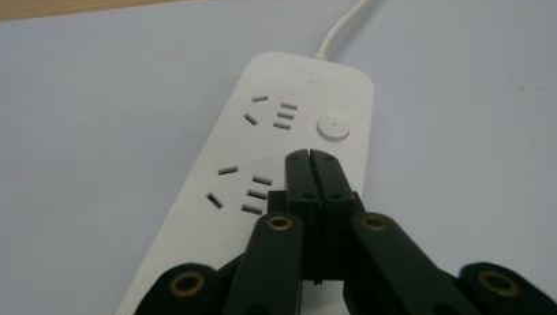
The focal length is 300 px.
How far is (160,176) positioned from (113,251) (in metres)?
0.040

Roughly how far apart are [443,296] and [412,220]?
0.106m

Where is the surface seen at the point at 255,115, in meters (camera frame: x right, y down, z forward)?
(-0.010, -0.019, 0.135)

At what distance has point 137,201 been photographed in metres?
0.141

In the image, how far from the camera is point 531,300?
50 millimetres

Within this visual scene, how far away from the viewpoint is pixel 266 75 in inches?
5.98

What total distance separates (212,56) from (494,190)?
0.630 feet

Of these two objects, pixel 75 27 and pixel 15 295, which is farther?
pixel 75 27

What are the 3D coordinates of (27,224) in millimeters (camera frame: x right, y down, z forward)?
(-112, 30, 132)

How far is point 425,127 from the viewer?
0.597ft

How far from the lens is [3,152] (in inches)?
6.02

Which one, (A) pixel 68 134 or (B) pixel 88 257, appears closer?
(B) pixel 88 257

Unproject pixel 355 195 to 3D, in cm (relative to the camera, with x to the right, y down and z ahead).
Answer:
(2.2, 1.1, 8.6)

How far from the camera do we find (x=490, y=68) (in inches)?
8.67

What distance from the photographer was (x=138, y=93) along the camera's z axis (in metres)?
0.183

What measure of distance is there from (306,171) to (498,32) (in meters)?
0.265

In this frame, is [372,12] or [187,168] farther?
[372,12]

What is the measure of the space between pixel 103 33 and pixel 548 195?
0.301 metres

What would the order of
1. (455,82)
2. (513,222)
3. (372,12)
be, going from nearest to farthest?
(513,222) → (455,82) → (372,12)

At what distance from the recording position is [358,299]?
0.068m

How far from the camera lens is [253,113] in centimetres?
13.6

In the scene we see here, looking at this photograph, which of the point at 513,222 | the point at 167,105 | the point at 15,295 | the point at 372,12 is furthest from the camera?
the point at 372,12

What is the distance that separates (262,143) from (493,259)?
120mm
